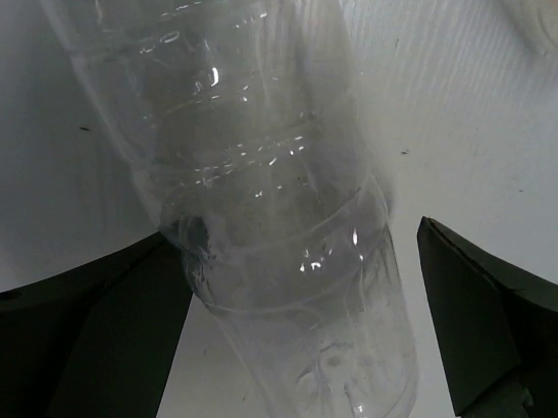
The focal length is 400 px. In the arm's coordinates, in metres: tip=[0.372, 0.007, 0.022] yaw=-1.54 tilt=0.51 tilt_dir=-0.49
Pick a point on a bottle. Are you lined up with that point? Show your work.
Bottle: at (202, 36)
Where the gripper would land: (304, 211)
Gap right in the image ≈ -0.030 m
Gap up in the image ≈ 0.067 m
Image right, in the arm's axes = (cos(yaw), sin(yaw)) = (cos(-1.54), sin(-1.54)) = (0.031, -1.000)
Image up, in the arm's axes = (-sin(yaw), cos(yaw)) = (1.000, 0.031)
Move = gap right × image right + gap up × image up = -0.030 × (0.031, -1.000) + 0.067 × (1.000, 0.031) = (0.066, 0.032) m
Goal = tip + move = (0.372, 0.007) + (0.066, 0.032) = (0.438, 0.039) m
Length of the move = √(0.066² + 0.032²) = 0.073 m
Lined up (within 0.02 m)? 0.073 ≥ 0.02, so no
